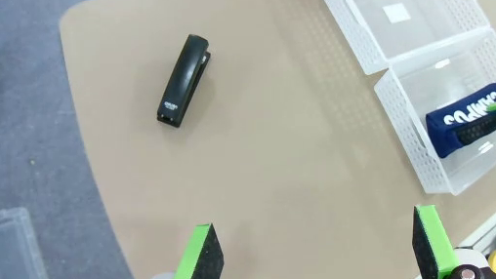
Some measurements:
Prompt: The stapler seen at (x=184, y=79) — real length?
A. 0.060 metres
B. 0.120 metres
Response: B. 0.120 metres

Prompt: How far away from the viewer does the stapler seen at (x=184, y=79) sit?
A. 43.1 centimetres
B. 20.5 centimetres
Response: A. 43.1 centimetres

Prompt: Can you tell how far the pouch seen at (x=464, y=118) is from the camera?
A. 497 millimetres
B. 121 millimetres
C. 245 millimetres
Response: A. 497 millimetres

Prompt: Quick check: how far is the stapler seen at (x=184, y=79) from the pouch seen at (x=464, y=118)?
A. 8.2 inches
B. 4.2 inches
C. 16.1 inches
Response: C. 16.1 inches

